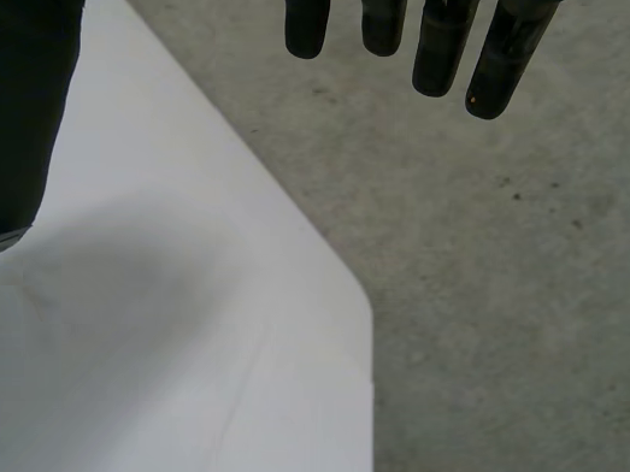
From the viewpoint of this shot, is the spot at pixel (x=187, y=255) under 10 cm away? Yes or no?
No
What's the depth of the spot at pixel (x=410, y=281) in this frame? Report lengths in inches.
About 23.5 in
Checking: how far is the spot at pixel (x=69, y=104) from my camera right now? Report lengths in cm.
About 30.0 cm
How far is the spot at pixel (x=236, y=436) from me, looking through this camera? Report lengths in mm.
About 245 mm
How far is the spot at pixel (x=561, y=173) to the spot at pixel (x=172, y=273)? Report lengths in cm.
About 44.4 cm
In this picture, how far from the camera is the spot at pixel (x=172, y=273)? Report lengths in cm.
About 28.5 cm
